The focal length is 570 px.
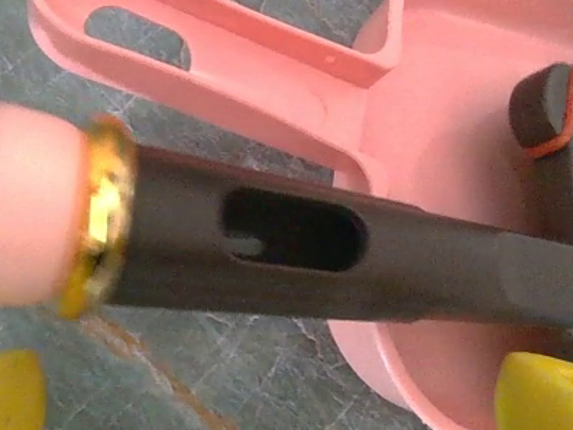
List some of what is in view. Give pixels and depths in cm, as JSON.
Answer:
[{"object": "dustpan", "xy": [439, 113], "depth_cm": 17.3}, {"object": "brush", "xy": [294, 243], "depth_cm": 9.1}]

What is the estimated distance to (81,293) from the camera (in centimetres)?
7.2

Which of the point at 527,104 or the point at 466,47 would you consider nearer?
the point at 527,104

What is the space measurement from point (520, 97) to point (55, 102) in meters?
0.124

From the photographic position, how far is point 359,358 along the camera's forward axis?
0.141 m

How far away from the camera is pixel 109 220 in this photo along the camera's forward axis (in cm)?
7.0

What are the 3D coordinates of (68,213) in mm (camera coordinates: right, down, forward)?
(-26, 0, 68)

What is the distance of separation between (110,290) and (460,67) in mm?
144

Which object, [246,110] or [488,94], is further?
[488,94]

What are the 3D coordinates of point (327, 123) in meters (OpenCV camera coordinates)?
(0.010, -0.021, 0.131)

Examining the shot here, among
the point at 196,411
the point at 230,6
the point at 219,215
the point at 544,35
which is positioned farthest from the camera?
the point at 544,35

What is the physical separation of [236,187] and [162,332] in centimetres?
7.0

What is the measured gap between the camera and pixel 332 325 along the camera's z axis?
0.488 ft

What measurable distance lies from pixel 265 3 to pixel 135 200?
0.115 m

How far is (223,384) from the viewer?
0.141 m

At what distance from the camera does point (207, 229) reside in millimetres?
78

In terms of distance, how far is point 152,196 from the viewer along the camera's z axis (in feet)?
0.241

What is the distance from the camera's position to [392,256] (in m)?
0.096
